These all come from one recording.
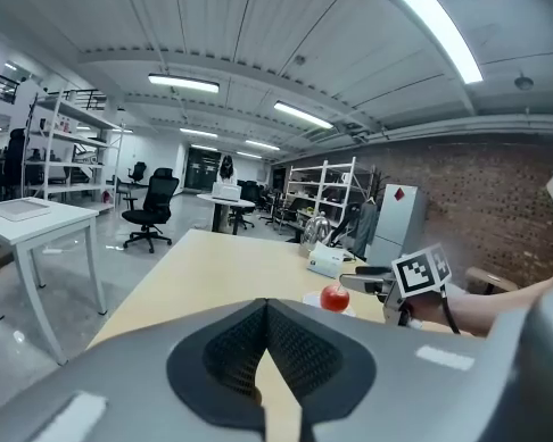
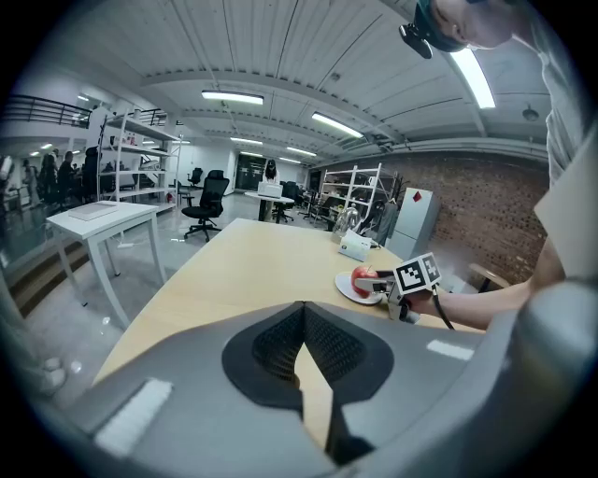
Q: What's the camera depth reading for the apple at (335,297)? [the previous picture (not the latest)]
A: 42 cm, roughly.
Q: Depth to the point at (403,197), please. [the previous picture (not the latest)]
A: Its depth is about 221 cm.
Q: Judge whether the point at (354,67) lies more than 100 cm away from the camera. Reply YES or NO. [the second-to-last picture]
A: YES
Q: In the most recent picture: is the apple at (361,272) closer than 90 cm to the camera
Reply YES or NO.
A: YES
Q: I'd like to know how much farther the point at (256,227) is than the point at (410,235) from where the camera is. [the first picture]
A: About 208 cm.
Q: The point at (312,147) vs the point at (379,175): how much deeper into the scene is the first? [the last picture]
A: The gap is 175 cm.
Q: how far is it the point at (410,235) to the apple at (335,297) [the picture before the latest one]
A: I get 258 cm.
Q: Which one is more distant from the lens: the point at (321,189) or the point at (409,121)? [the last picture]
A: It would be the point at (321,189).
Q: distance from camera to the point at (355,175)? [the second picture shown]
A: Looks like 372 cm.
